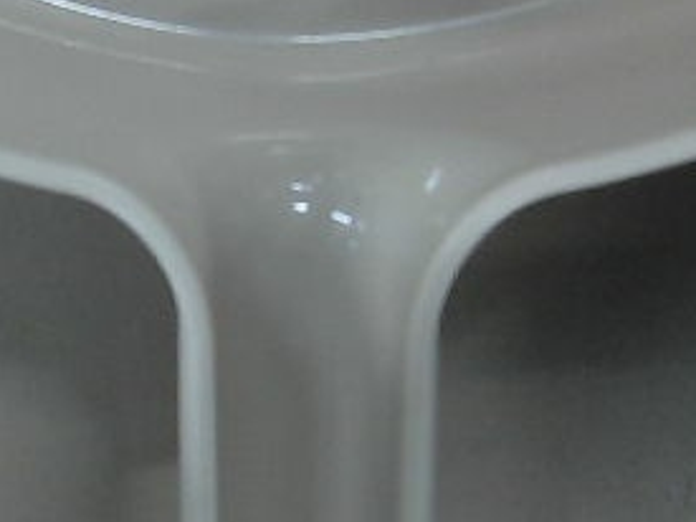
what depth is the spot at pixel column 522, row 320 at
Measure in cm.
~21.2 centimeters

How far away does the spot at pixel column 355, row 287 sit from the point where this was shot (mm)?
~152 millimeters

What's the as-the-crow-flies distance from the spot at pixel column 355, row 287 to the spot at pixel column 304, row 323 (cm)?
~0.8 centimeters

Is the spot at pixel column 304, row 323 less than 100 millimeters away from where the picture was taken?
Nope

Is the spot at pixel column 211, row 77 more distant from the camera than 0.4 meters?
Nope

